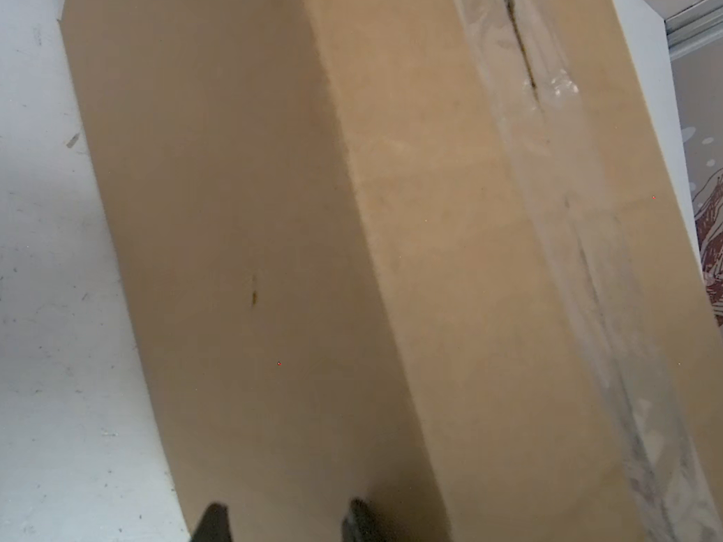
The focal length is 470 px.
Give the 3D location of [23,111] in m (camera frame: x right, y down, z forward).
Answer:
(-0.150, -0.066, 0.184)

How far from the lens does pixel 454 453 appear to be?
3.40 inches

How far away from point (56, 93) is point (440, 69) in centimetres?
18.5

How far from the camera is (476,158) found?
10.4cm

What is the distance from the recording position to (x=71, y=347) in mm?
183

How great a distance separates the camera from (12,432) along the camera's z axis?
16.6 cm

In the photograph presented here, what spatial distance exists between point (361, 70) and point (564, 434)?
0.080 meters

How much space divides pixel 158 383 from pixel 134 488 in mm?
45

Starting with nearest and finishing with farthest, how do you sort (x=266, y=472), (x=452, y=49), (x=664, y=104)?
(x=452, y=49) → (x=266, y=472) → (x=664, y=104)

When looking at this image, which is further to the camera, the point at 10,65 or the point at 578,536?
the point at 10,65

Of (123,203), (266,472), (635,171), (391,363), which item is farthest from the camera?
(123,203)

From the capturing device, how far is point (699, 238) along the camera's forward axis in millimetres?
704

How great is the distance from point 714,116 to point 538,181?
758mm

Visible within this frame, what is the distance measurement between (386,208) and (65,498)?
179mm

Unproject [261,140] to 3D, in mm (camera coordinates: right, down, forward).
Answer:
(-22, -26, 99)

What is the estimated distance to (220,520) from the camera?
0.280 feet

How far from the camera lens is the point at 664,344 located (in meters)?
0.144

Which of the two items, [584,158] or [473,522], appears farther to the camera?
[584,158]

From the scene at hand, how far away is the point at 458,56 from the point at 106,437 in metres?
0.188

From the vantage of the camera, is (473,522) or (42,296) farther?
(42,296)

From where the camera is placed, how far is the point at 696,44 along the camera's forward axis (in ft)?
2.451

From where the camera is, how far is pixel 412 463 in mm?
86

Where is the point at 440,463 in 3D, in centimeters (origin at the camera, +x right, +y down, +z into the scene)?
(1.2, 3.0, 8.4)
